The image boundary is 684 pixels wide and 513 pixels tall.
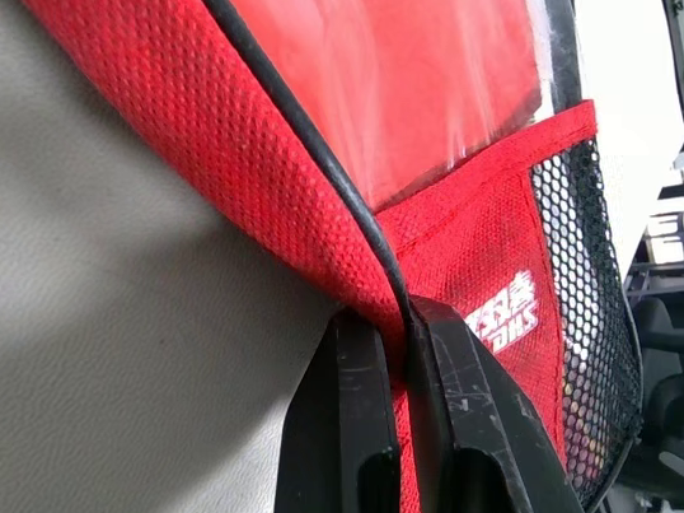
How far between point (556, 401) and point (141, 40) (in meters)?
0.163

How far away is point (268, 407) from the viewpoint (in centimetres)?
10.2

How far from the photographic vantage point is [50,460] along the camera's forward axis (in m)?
0.074

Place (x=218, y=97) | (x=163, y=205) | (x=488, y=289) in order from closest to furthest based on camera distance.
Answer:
(x=218, y=97), (x=163, y=205), (x=488, y=289)

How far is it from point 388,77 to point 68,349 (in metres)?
0.088

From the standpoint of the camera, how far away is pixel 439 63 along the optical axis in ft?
0.439

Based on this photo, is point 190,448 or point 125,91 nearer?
point 125,91

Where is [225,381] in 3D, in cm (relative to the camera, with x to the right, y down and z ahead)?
(-2.2, 2.4, 9.6)

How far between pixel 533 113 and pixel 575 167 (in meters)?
0.025

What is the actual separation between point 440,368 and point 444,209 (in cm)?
6.2

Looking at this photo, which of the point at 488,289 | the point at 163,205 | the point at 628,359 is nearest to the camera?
the point at 163,205

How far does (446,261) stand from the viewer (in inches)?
4.85

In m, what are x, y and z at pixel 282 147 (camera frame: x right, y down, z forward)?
(-0.008, -0.014, 0.066)

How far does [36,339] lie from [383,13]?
0.324 feet

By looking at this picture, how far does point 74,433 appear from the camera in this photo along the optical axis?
7.7 centimetres

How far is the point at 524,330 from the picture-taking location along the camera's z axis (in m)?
0.154

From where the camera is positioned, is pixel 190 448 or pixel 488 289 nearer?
pixel 190 448

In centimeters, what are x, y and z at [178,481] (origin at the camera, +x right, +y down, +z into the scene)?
(-2.9, 4.1, 8.9)

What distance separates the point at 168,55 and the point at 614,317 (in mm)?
189

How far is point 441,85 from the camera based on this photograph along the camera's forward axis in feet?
0.439

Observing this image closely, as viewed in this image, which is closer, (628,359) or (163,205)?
(163,205)

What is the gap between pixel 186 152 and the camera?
0.068 metres

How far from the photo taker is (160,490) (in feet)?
0.283
